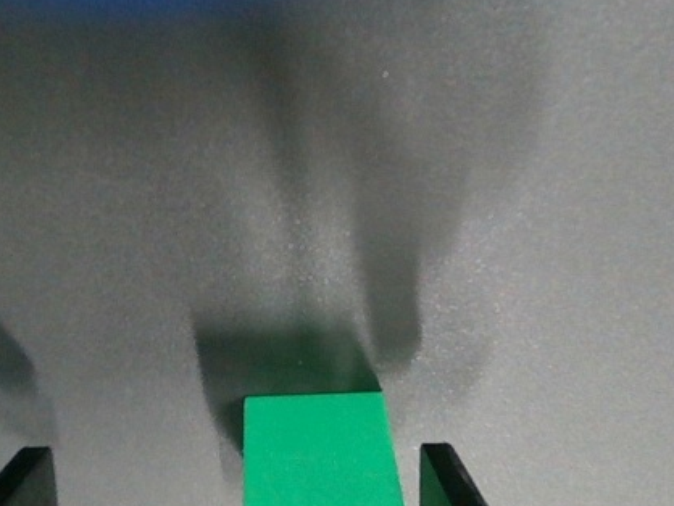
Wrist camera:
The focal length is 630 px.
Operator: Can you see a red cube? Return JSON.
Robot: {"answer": false}
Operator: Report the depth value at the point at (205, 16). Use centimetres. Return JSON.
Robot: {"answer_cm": 9.4}
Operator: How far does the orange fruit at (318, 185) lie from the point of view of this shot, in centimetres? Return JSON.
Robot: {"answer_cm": null}
